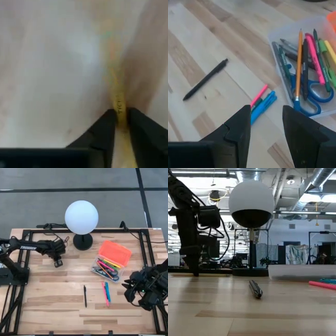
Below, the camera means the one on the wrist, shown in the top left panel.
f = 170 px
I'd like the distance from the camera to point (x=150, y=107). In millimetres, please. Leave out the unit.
89
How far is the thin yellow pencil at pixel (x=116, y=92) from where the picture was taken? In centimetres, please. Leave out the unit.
8.9
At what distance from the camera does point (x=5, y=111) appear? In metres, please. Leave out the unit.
0.104
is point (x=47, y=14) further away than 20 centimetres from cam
Nope
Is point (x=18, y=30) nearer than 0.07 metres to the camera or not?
Nope
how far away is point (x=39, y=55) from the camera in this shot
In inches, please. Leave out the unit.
3.7
